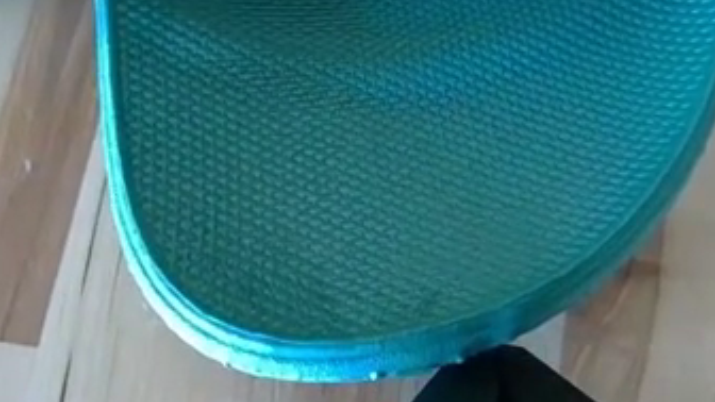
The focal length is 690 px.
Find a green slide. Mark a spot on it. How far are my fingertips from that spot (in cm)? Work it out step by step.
Where the fingertips would meet: at (501, 378), depth ≈ 11.0 cm
Green slide: at (413, 124), depth ≈ 11.0 cm
Forward = object depth − fingertip depth = 11.0 − 11.0 = 0.0 cm
Right of the fingertips ≈ -1.4 cm
Down from the fingertips ≈ -4.0 cm
Distance = √(forward² + right² + down²) = √(0.0² + (-1.4)² + (-4.0)²) = 4.2 cm
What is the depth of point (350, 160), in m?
0.108
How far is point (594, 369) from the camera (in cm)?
11.9
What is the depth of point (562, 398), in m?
0.083
